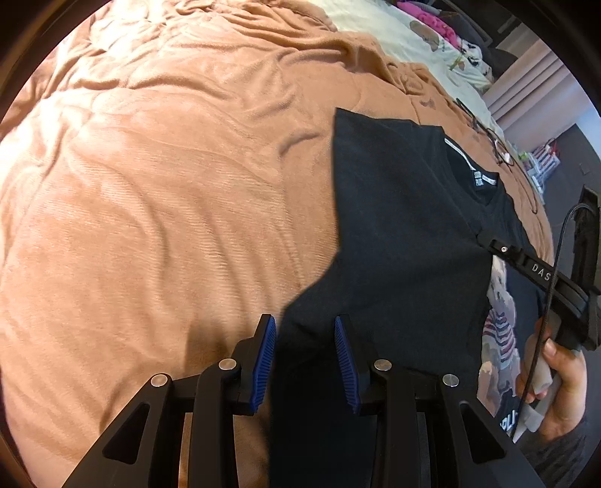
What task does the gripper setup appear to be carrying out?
It appears to be folding or handling a piece of clothing on a bed.

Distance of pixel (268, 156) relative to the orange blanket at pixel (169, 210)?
3.2 in

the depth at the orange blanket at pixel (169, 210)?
4.9 in

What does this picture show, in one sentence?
It shows a gripper with blue-tipped fingers over a black garment on a peach-orange blanket, while a hand at the right holds a similar dark device.

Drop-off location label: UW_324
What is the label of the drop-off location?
UW_324

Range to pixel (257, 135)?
6.5 in

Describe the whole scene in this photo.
A black garment lies on a rumpled, peach-orange blanket, with a gripper that has blue-tipped fingers reaching in from the bottom. On the right, a hand holds another dark device with a cable and the letters DAS on it. Pale bedding and a light curtain can be seen in the background.

